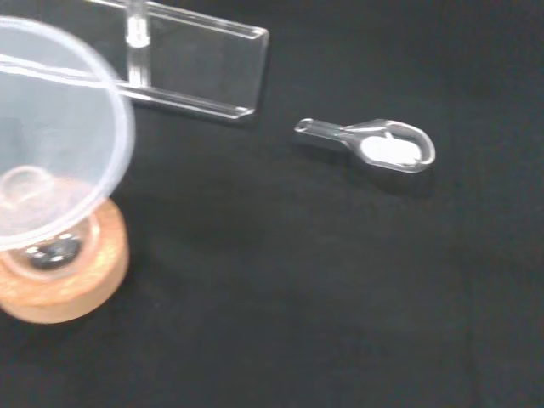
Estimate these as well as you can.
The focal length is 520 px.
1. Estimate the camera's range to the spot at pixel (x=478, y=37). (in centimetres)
50.5 centimetres
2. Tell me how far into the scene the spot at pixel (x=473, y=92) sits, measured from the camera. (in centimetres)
46.4 centimetres
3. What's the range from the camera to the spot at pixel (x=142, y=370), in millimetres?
298 millimetres
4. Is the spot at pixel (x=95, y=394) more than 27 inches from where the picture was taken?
no
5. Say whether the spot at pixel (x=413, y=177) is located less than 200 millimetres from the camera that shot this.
no
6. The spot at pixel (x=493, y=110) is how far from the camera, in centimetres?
45.6 centimetres
